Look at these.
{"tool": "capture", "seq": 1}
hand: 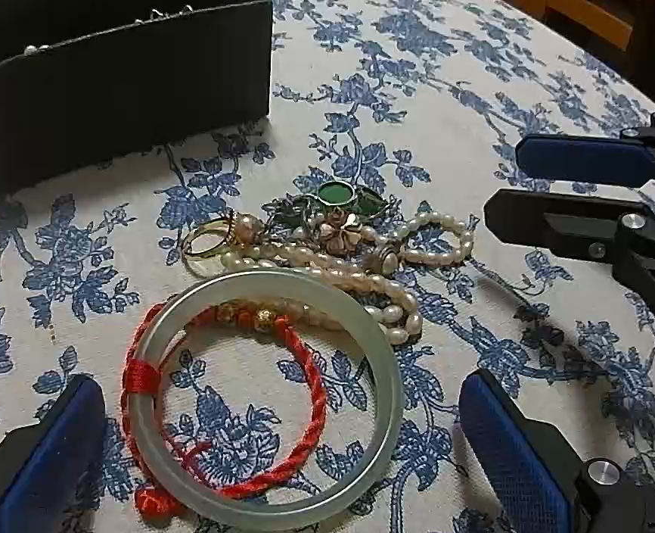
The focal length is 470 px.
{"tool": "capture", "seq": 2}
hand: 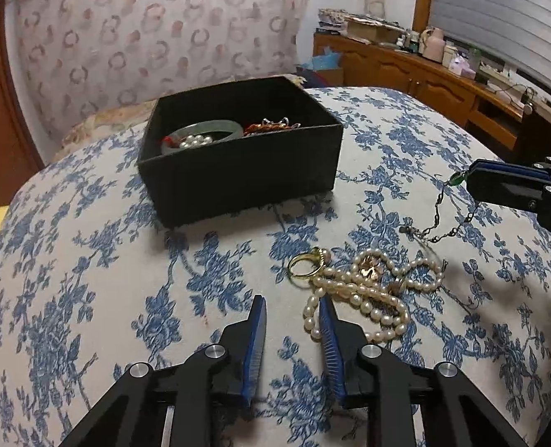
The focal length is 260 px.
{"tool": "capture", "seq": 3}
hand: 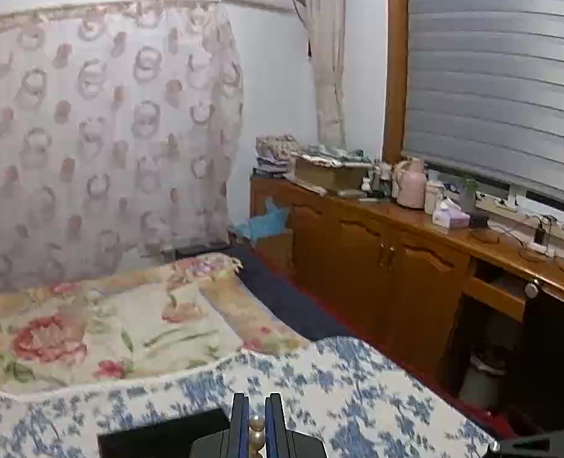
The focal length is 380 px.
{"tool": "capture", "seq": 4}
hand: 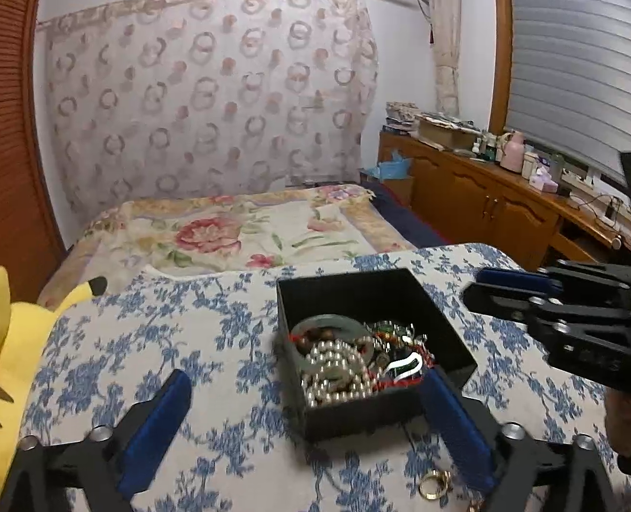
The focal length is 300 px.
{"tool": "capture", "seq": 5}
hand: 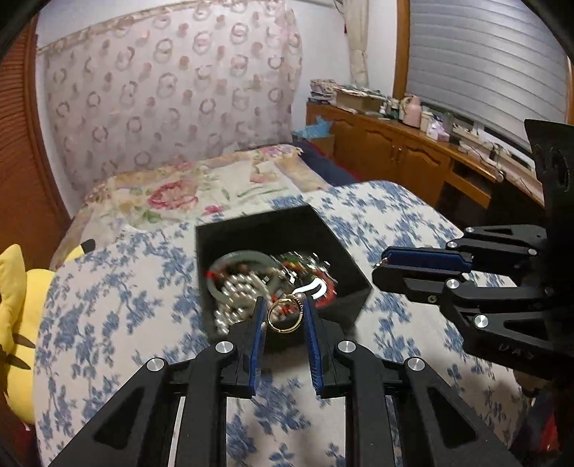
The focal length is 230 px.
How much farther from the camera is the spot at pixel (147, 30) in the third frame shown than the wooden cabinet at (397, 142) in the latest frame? 21.2 in.
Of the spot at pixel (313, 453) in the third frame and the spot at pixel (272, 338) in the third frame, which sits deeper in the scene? The spot at pixel (272, 338) in the third frame.
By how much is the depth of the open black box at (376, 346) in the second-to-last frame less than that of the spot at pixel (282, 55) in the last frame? 53.9 in.
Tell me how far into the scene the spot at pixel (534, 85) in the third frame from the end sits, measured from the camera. Around 53.4 in.
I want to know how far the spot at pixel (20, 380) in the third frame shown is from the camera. Around 29.4 in.
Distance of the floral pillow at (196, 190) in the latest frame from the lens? Around 38.9 in.
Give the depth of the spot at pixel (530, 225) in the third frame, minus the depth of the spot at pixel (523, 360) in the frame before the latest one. 44.9 in.
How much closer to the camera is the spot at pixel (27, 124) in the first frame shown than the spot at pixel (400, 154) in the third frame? 75.9 in.
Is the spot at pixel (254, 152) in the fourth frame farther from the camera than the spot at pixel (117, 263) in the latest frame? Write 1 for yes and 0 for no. 1
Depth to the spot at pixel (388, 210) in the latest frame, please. Around 14.3 in.
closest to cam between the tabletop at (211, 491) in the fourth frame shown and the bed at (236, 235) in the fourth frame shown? The tabletop.
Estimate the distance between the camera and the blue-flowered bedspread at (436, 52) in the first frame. Around 10.4 in.
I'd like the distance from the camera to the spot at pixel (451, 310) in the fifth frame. Around 3.2 in.
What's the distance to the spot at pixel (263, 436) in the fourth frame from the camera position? Around 7.3 in.
